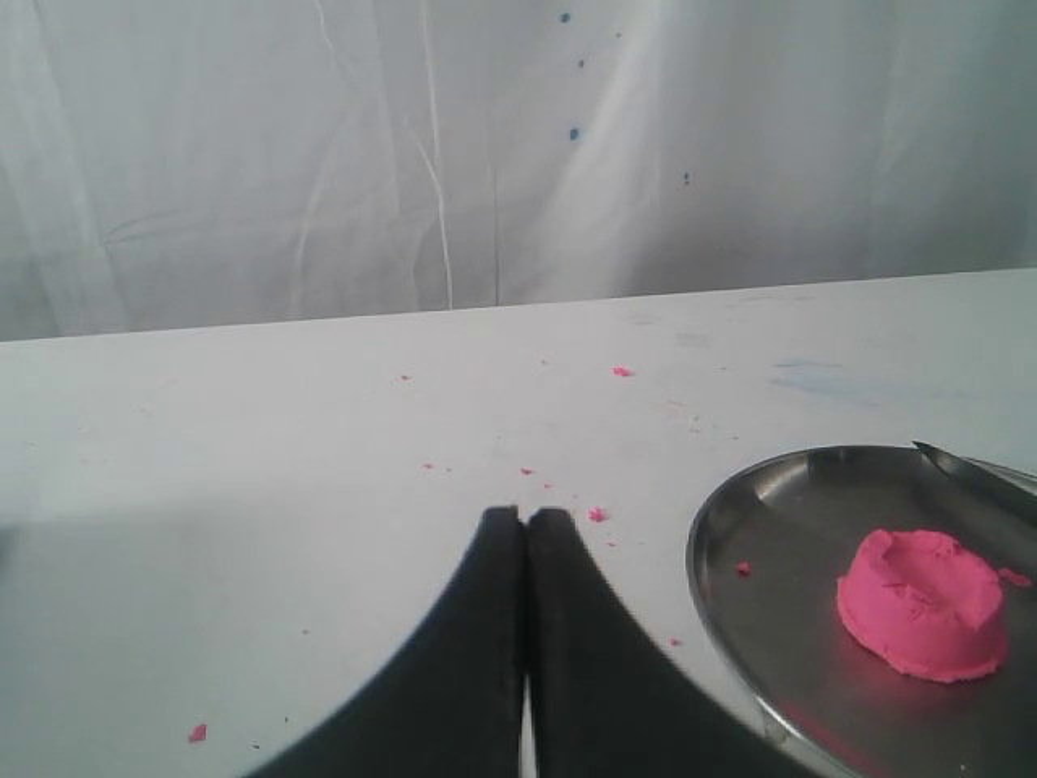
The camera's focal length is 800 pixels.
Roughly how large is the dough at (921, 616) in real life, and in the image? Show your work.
True span ≈ 7.2 cm
Edge pixels: (921, 529), (921, 678)
Apparent span = 678 - 529 = 149 px
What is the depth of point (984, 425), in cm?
56.7
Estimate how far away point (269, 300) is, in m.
0.861
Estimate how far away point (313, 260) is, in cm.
84.6
